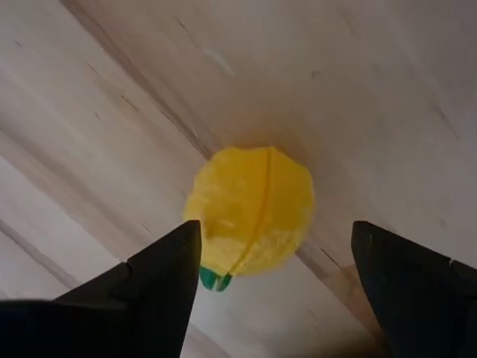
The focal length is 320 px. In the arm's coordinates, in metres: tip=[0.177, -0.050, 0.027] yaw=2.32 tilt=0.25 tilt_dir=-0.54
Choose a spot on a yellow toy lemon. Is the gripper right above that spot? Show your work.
Yellow toy lemon: at (251, 214)
Going straight down, the gripper lands at: (278, 238)
Gap right in the picture ≈ -0.010 m
Gap up in the picture ≈ 0.009 m
Picture right, in the arm's axes = (cos(yaw), sin(yaw)) = (cos(2.32), sin(2.32)) = (-0.681, 0.732)
Picture up, in the arm's axes = (-sin(yaw), cos(yaw)) = (-0.732, -0.681)
Move = gap right × picture right + gap up × picture up = -0.010 × (-0.681, 0.732) + 0.009 × (-0.732, -0.681) = (0.000, -0.013) m
Goal = tip + move = (0.177, -0.050) + (0.000, -0.013) = (0.177, -0.063) m
Length of the move = √(0.000² + (-0.013)²) = 0.013 m
Lined up (within 0.02 m)? 0.013 < 0.02, so yes
